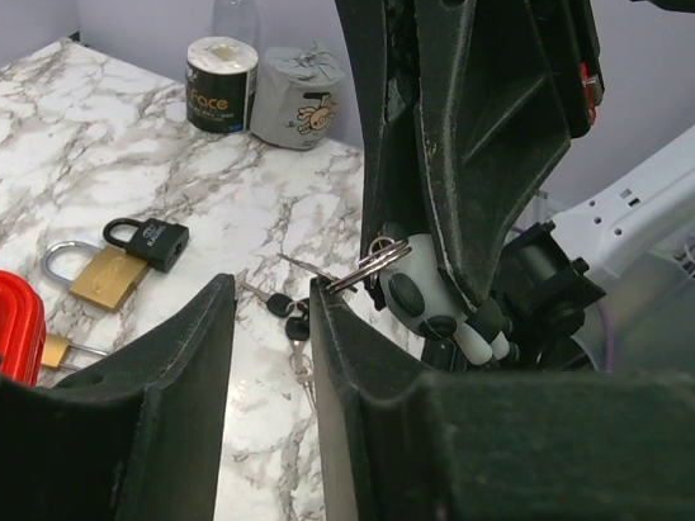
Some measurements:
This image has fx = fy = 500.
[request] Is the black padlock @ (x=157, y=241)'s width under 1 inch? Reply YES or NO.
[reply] NO
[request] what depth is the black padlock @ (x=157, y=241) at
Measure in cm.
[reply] The black padlock @ (x=157, y=241) sits about 52.9 centimeters away.
